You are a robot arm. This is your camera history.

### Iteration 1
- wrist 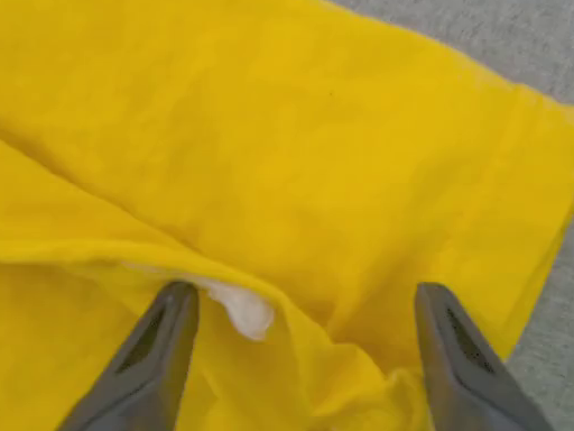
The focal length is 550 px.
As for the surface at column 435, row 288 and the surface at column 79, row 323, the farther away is the surface at column 79, row 323.
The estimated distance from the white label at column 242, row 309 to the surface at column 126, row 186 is 3.7 centimetres.
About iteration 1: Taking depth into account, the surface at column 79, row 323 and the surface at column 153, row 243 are 2.5 centimetres apart.
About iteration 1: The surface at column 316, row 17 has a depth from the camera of 12.0 centimetres.

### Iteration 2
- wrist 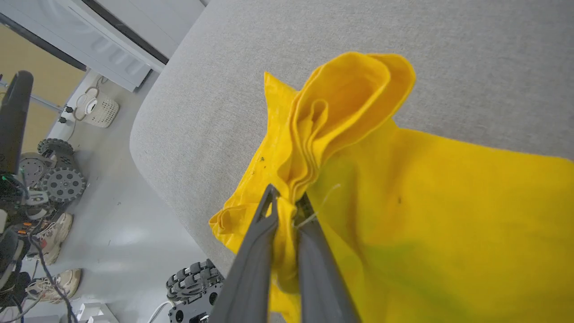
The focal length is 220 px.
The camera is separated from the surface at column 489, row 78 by 15.5 centimetres.
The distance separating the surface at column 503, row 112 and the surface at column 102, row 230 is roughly 137.4 centimetres.
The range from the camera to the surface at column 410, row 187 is 14.1 centimetres.

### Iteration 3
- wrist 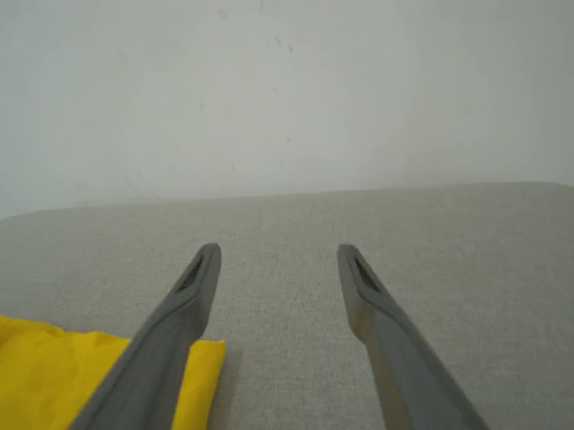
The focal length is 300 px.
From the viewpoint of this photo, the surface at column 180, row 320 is 7.5 centimetres away.
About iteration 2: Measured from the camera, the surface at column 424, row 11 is 20.3 centimetres away.

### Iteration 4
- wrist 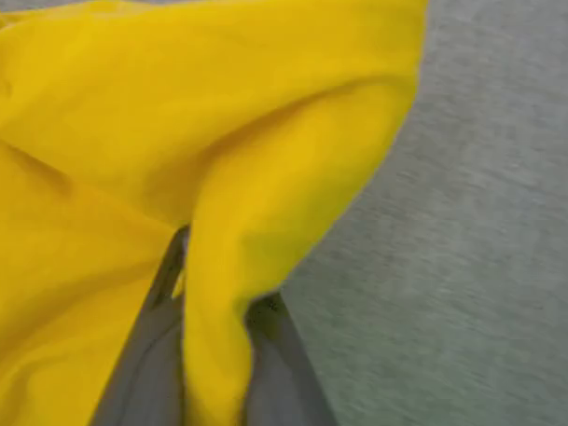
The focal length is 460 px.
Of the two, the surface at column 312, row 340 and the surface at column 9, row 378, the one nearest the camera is the surface at column 9, row 378.
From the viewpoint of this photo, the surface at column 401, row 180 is 12.5 centimetres away.
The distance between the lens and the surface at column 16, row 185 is 10.1 centimetres.
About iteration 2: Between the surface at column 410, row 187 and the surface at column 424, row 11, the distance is 17.9 centimetres.
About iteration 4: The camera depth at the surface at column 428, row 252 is 12.3 centimetres.
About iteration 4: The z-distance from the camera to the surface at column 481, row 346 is 12.1 centimetres.
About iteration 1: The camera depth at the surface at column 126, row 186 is 11.8 centimetres.
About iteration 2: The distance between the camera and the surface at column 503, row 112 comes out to 14.4 centimetres.
